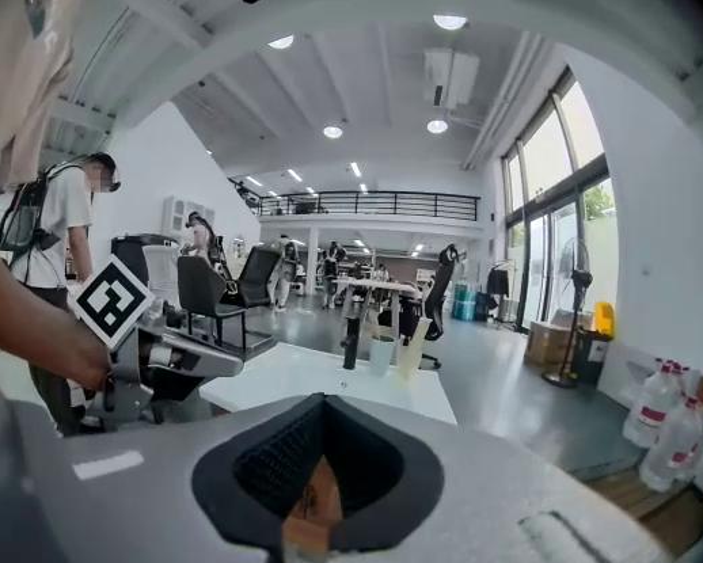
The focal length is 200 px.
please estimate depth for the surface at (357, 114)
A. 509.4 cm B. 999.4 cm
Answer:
A. 509.4 cm
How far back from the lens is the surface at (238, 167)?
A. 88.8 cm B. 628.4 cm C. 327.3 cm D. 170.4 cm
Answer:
B. 628.4 cm
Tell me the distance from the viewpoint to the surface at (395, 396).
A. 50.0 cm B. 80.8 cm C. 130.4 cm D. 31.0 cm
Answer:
A. 50.0 cm
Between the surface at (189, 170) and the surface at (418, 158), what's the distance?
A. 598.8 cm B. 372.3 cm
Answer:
A. 598.8 cm
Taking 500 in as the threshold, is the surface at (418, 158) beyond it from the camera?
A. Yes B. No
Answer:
B. No
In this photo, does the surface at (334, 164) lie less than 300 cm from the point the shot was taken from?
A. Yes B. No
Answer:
B. No
